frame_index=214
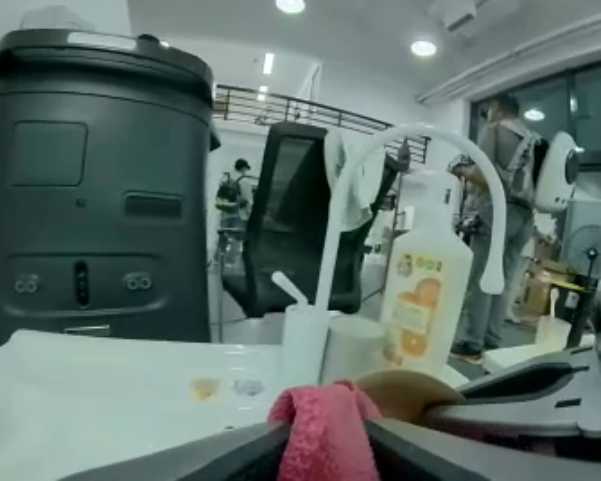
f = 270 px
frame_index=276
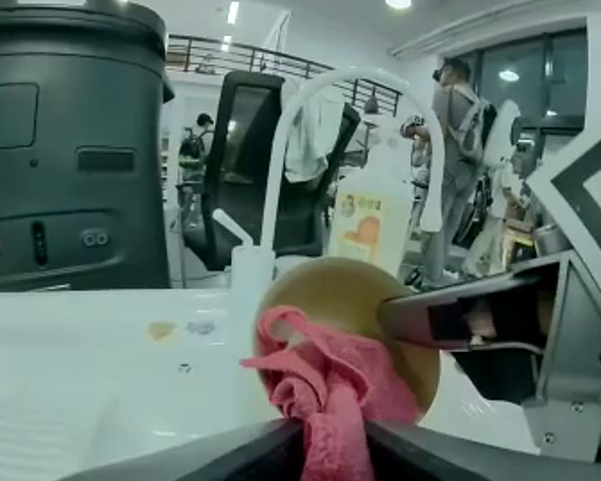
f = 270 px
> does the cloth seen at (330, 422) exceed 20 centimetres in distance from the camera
No.
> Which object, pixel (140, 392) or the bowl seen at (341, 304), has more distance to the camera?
Pixel (140, 392).
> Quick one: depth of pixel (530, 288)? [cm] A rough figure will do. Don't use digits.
Nine centimetres.
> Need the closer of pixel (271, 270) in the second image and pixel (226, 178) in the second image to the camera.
Pixel (271, 270) in the second image.
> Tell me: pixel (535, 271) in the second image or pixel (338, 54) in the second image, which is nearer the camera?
Pixel (535, 271) in the second image.
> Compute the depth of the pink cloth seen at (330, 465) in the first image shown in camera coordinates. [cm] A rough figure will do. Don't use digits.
Seven centimetres.
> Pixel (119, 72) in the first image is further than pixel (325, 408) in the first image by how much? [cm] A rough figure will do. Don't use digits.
Thirty-eight centimetres.
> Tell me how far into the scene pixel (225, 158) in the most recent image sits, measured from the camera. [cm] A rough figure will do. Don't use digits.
Eighty-five centimetres.
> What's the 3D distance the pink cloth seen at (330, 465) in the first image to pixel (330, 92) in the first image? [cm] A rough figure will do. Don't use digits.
Six hundred eighty-five centimetres.
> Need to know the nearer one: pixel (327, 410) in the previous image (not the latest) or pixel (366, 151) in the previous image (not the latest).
Pixel (327, 410) in the previous image (not the latest).
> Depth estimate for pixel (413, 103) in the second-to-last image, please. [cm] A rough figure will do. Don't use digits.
Six hundred fifty-two centimetres.
